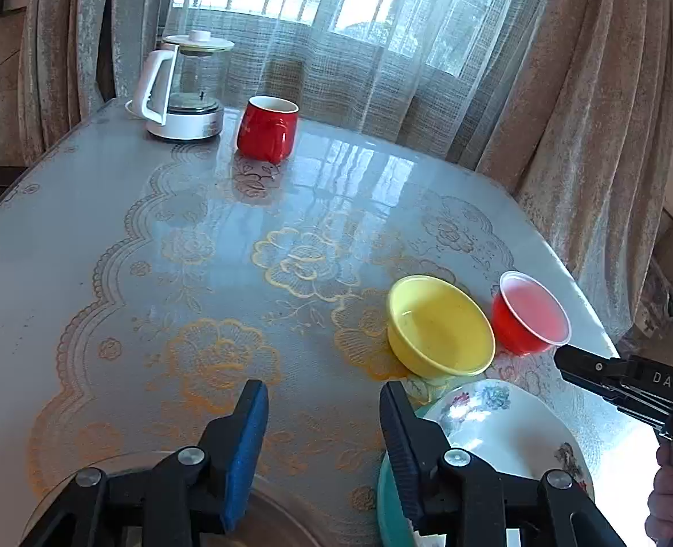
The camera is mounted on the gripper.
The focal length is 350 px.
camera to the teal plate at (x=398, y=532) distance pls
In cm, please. Somewhere near 17.7 centimetres.
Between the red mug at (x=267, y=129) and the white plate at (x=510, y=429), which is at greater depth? The red mug, by depth.
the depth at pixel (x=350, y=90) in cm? Depth: 91.1 centimetres.
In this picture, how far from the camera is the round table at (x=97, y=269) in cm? Looks like 28.1 centimetres.
